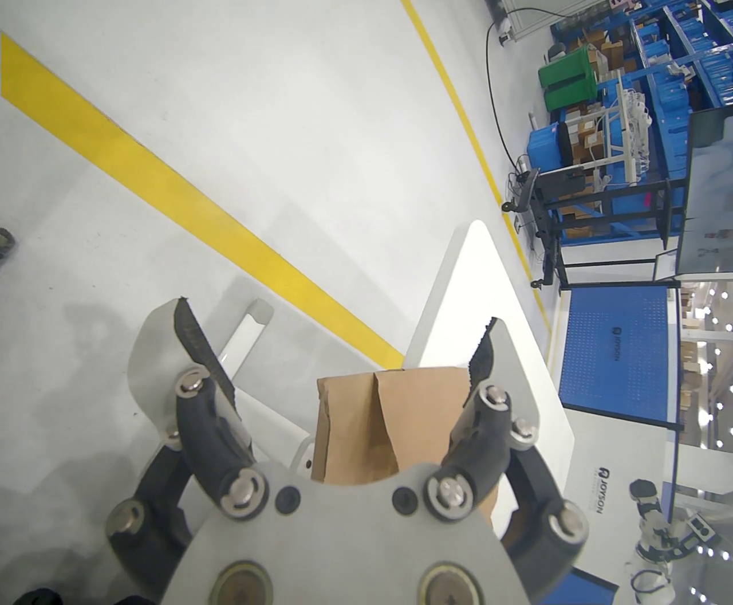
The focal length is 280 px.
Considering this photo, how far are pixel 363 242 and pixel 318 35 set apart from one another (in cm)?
70.6

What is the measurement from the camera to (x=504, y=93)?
209.0cm

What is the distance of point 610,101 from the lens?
2729 mm

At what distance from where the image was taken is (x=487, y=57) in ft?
6.11

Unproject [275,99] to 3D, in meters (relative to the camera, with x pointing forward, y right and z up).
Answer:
(0.780, -0.218, 0.610)

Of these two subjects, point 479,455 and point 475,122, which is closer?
point 479,455

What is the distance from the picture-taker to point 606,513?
2210 mm

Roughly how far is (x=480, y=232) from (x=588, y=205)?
10.106 feet

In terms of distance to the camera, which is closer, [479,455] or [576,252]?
[479,455]

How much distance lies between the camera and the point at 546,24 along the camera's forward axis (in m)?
1.91

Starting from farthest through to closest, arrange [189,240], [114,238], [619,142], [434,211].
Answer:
[619,142]
[434,211]
[189,240]
[114,238]

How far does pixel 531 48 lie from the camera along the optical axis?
2788 mm

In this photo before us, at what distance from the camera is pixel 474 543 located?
0.05 meters

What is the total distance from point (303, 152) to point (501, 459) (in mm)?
959

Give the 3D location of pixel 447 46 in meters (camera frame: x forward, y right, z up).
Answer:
(1.461, 0.552, 1.475)

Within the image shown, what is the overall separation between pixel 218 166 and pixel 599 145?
347.5 cm

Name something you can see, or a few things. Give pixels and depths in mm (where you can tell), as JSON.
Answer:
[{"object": "table", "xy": [475, 268], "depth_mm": 264}, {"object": "carton", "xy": [373, 424]}]

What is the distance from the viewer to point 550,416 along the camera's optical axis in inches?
21.92
